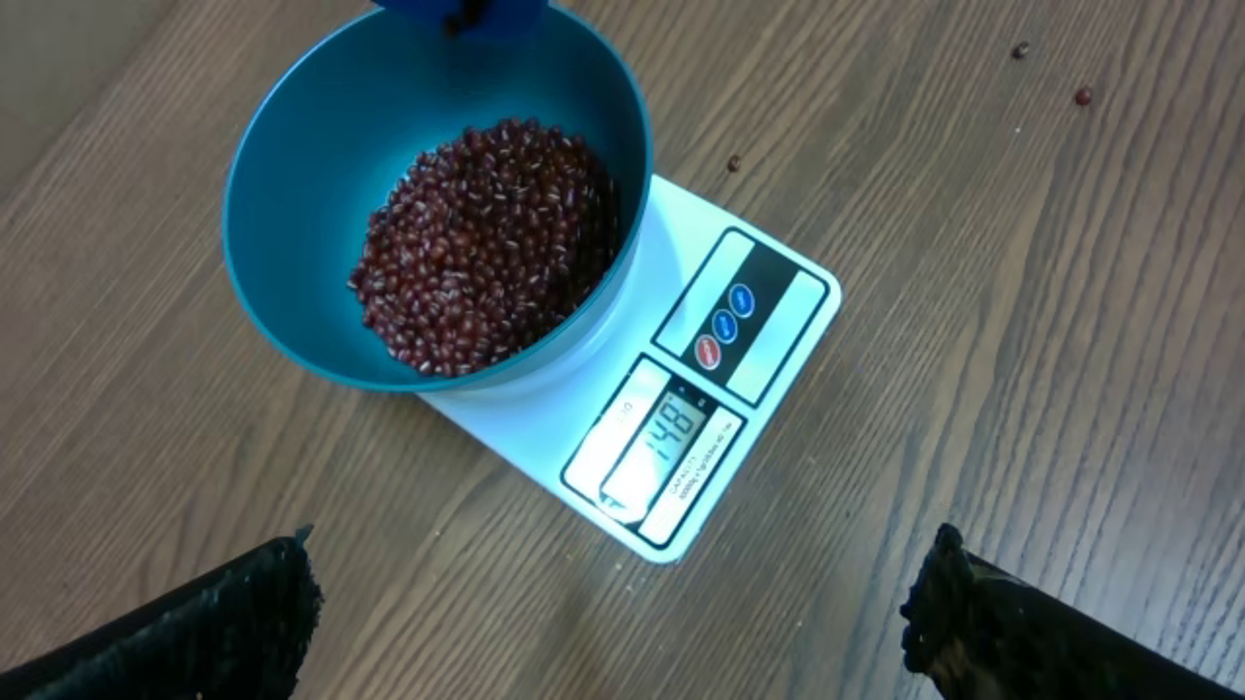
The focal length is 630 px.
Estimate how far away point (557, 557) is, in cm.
28.5
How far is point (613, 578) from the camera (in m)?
0.279
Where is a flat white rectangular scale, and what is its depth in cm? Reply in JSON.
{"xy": [767, 321], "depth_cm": 28.4}
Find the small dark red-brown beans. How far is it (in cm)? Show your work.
Position in the image: (485, 236)
Opposite edges: (374, 333), (593, 155)
Size in pixels = sqrt((593 - 374)^2 + (333 - 155)^2) = 282 px
Physical size: about 12.4 cm
Depth = focal length * physical size / size in pixels = 630 * 12.4 / 282 = 27.7 cm
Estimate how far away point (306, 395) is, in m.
0.328
